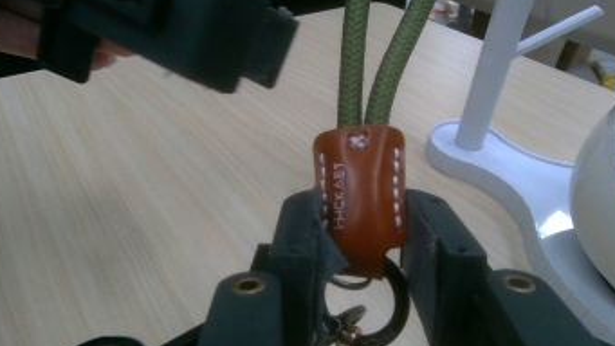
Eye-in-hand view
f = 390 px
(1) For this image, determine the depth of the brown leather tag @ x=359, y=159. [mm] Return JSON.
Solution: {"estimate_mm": 88}
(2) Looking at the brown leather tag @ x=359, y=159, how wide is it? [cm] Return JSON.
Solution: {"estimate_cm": 2.0}
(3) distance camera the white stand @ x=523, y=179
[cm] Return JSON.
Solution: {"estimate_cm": 26.0}
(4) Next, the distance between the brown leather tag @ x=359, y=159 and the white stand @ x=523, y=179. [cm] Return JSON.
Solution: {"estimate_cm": 21.2}
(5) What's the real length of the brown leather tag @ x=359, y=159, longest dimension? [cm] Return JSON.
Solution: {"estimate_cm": 3.5}
